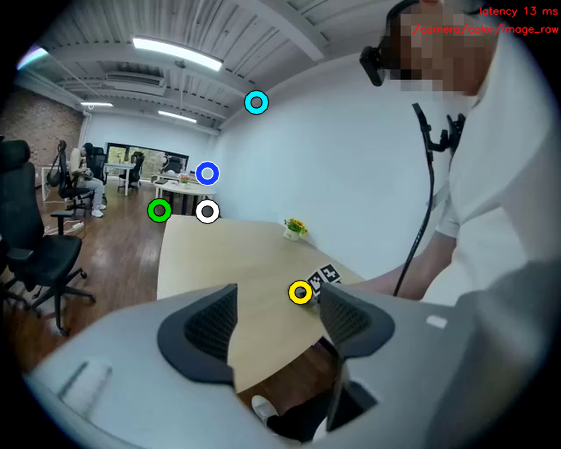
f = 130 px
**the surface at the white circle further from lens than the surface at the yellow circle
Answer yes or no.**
yes

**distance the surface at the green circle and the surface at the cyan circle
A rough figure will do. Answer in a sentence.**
Taking depth into account, the surface at the green circle and the surface at the cyan circle are 10 feet apart.

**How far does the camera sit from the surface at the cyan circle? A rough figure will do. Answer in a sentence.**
From the lens, the surface at the cyan circle is about 7 feet away.

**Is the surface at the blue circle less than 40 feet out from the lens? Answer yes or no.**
yes

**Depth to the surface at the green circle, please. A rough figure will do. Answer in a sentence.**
The image puts the surface at the green circle at a depth of 7 feet.

